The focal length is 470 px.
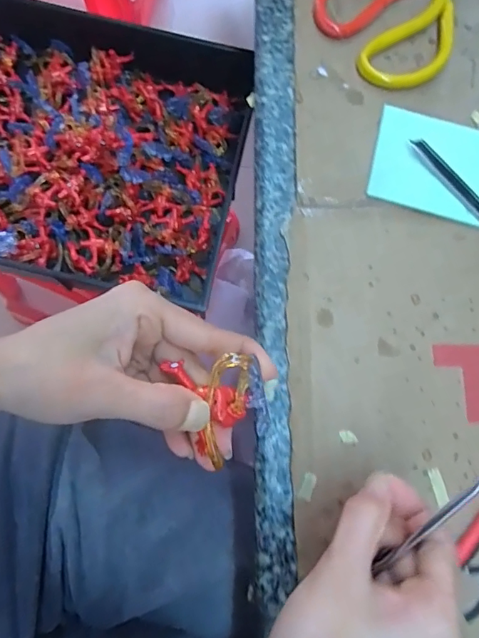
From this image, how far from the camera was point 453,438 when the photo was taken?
0.302 metres

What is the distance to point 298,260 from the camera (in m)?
0.315

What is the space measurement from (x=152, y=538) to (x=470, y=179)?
1.181ft

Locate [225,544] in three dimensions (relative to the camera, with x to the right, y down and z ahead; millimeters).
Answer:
(-10, 173, 383)

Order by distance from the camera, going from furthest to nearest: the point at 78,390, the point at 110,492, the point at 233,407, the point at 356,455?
the point at 110,492, the point at 356,455, the point at 233,407, the point at 78,390

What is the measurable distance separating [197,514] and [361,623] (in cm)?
20.4

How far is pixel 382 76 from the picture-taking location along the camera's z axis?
340 millimetres

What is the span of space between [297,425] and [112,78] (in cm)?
49.6

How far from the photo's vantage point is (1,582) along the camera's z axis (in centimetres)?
34.3

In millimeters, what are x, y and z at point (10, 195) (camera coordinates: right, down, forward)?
(-260, -142, 533)

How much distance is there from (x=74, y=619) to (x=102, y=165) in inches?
17.31

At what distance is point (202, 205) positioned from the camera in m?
0.553

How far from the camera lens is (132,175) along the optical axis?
0.510 m

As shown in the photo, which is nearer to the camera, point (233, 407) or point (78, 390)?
point (78, 390)

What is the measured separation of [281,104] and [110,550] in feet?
1.196

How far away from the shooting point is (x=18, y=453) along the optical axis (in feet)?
1.308

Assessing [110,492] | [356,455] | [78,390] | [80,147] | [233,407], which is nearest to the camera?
[78,390]

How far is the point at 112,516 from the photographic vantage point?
15.06 inches

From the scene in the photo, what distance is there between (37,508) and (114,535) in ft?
0.203

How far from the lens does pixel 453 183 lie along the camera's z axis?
0.322 metres

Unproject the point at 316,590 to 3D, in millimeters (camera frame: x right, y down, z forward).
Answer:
(34, 116, 213)

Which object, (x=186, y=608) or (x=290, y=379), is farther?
(x=186, y=608)

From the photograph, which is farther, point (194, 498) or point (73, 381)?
point (194, 498)
